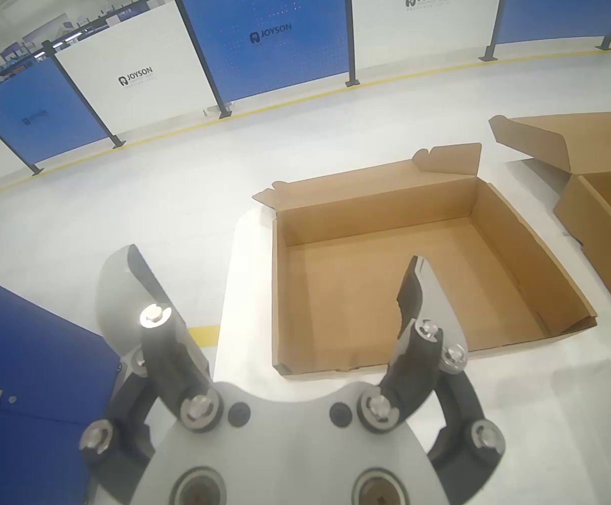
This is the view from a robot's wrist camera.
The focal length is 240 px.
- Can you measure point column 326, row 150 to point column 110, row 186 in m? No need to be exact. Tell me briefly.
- Roughly 2.2 metres in a straight line.
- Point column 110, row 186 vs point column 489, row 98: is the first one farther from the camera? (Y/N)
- Y
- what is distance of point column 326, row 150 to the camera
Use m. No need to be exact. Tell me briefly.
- Roughly 1.9 metres.
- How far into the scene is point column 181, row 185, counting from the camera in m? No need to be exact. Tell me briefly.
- That's 2.0 metres.
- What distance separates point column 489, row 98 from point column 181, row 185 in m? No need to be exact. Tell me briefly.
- About 2.7 metres.
